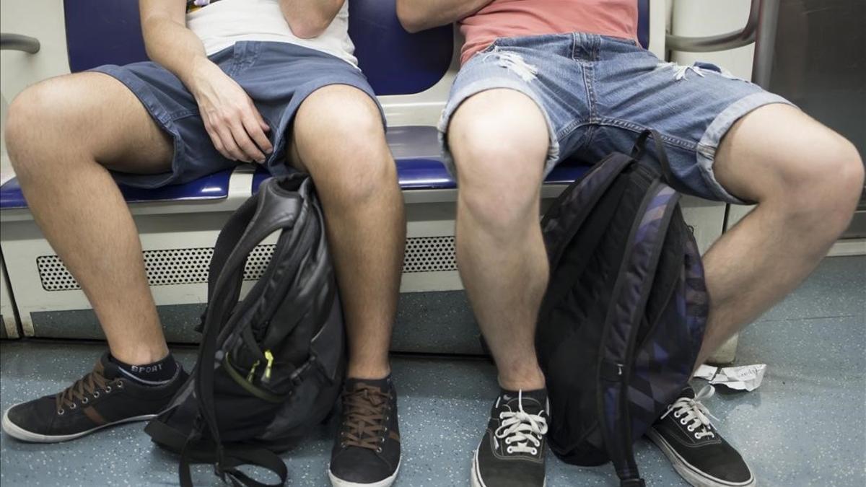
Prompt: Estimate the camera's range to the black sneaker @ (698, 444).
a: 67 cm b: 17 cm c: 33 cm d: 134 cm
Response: d

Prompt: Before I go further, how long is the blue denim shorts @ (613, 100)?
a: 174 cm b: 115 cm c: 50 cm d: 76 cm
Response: c

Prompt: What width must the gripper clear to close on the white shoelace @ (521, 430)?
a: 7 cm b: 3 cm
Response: a

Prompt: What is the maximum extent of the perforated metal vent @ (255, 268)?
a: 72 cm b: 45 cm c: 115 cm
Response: a

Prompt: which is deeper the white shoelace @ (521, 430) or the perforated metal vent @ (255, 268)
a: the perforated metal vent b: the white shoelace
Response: a

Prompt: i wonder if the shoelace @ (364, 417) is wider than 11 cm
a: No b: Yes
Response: a

